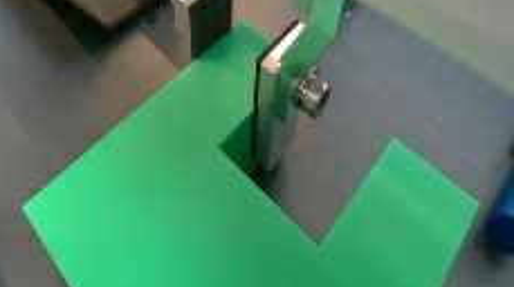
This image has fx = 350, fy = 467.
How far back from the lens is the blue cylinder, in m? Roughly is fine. 0.13 m
